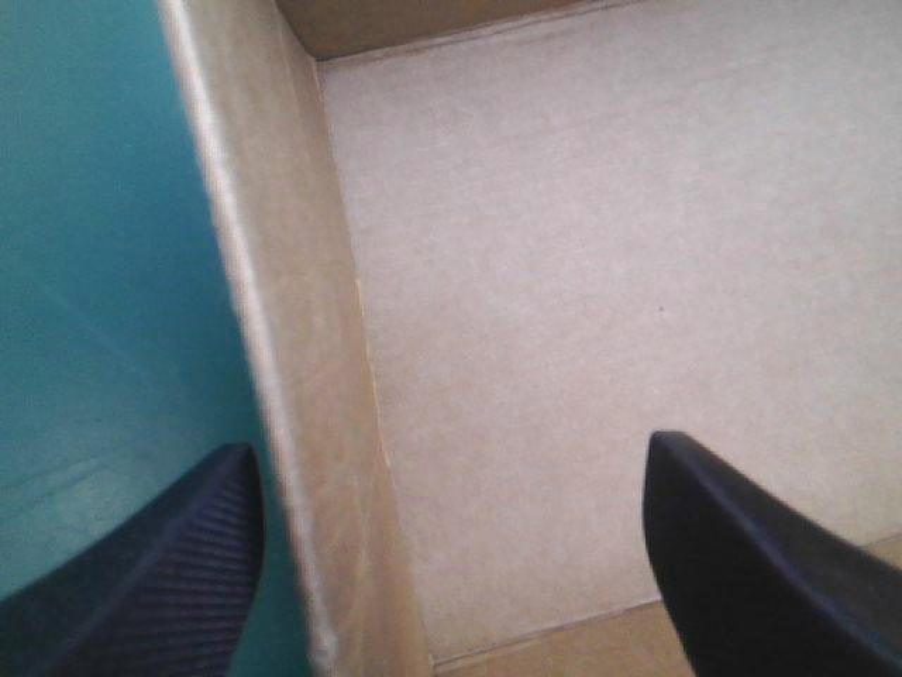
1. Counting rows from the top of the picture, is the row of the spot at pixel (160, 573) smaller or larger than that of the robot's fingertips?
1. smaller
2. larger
2. larger
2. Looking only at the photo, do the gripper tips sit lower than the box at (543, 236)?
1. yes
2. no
1. yes
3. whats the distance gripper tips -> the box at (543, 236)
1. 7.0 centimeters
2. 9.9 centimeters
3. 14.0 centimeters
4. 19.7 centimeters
2. 9.9 centimeters
